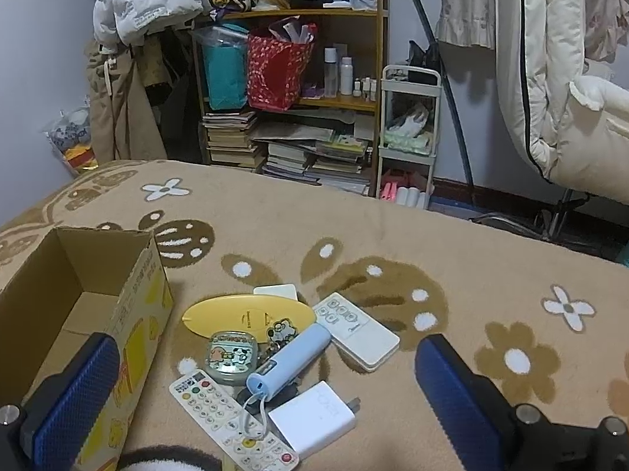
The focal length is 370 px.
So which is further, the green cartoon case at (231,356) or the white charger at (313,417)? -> the green cartoon case
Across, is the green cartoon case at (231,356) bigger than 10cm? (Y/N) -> N
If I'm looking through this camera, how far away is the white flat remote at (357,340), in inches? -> approx. 14.4in
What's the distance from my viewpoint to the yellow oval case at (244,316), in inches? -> approx. 15.4in
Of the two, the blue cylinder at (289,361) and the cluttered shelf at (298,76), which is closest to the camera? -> the blue cylinder
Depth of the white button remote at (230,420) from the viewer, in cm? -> approx. 29.3cm
